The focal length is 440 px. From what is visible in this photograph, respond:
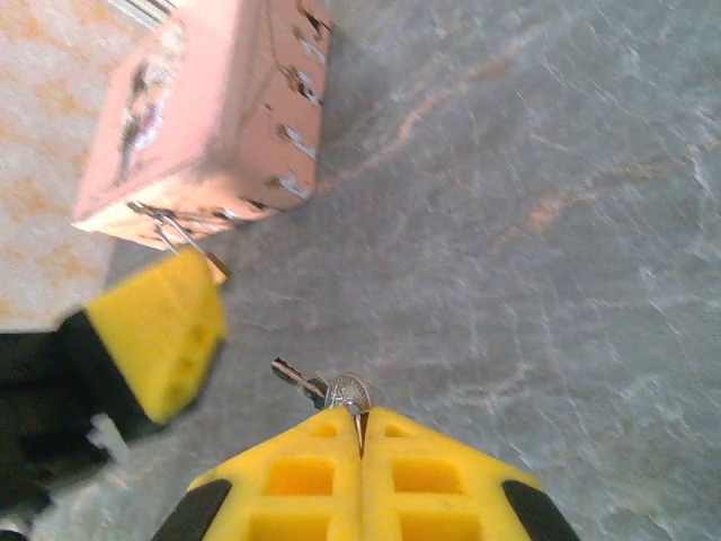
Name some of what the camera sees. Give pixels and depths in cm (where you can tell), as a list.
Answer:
- padlock (180, 234)
- pink tin (203, 113): 28.1 cm
- key (321, 388)

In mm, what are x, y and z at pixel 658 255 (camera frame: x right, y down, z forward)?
(117, -5, 174)

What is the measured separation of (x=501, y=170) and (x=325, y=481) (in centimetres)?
19.4

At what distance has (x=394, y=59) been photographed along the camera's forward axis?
306 mm

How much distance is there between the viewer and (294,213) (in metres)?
0.33

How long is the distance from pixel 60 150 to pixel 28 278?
174mm

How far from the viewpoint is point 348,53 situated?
342 millimetres

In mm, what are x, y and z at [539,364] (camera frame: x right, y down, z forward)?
(77, 43, 193)

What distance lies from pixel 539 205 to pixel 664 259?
2.30 inches

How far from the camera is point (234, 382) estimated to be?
0.33m

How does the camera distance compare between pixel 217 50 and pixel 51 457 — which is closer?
pixel 51 457

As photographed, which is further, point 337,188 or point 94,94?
point 94,94

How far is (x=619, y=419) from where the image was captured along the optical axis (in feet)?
0.55

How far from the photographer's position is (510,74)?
0.790ft

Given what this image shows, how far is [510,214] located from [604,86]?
7.3 cm

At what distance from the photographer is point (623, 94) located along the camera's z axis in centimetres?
19.9

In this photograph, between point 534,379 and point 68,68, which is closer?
point 534,379

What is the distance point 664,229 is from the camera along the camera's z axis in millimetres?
175
